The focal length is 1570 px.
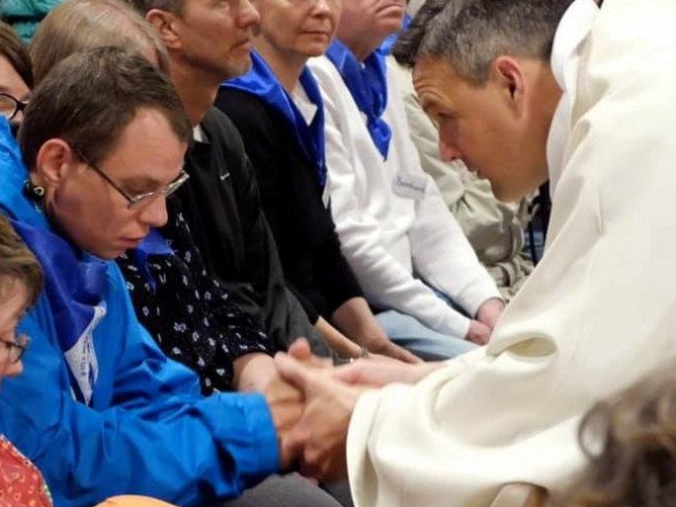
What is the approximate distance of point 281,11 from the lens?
13.7ft

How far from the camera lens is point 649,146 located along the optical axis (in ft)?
7.38

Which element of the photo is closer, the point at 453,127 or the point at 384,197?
the point at 453,127

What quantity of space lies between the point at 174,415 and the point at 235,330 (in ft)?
1.91

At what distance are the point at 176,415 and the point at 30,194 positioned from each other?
471mm

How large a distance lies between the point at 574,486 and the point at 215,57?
8.25 feet

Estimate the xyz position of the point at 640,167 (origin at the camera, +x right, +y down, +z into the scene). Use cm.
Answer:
(43, -12, 224)

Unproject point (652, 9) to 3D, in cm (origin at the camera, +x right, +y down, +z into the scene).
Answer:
(50, -39, 252)

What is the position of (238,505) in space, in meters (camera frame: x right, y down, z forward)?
(-0.18, 0.45, 2.81)

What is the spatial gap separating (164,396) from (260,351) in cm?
53

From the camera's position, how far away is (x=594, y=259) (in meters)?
2.25

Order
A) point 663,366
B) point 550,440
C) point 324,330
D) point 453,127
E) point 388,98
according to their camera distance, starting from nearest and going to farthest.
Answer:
1. point 663,366
2. point 550,440
3. point 453,127
4. point 324,330
5. point 388,98

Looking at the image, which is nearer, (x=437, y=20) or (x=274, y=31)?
(x=437, y=20)

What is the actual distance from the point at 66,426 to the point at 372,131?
87.2 inches

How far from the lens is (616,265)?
2.24 meters

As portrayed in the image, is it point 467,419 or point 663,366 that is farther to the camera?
point 467,419

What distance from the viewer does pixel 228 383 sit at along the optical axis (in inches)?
126

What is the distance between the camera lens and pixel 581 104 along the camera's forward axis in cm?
243

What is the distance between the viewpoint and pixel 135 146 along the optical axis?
2.61m

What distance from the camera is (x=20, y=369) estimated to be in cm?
221

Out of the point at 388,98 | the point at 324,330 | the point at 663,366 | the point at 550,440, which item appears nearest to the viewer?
the point at 663,366

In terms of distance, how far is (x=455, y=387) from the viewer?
2360 mm

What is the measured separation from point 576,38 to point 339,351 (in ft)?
4.79
